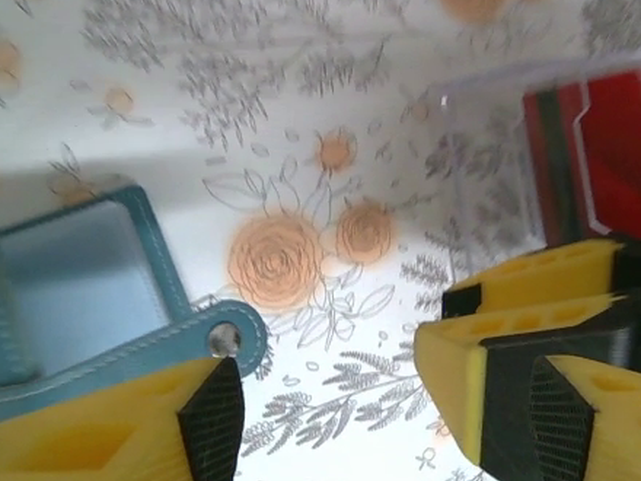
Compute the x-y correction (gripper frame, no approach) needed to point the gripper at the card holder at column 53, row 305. left by 11.5cm, then down by 5.5cm
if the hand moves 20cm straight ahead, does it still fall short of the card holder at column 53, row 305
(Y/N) N
